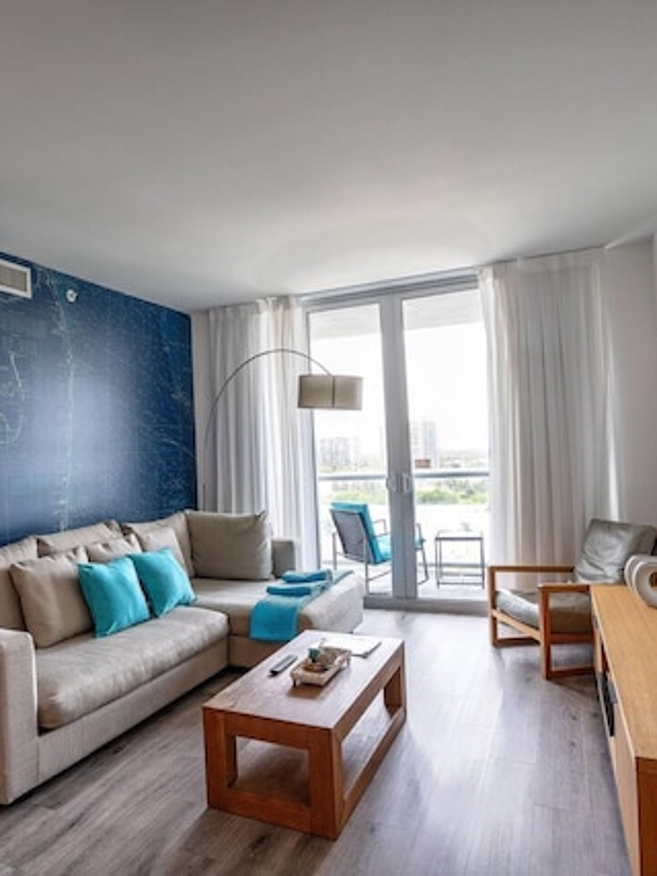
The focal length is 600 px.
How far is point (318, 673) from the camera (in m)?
2.488
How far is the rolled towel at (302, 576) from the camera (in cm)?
382.8
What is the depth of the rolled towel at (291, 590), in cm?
363.1
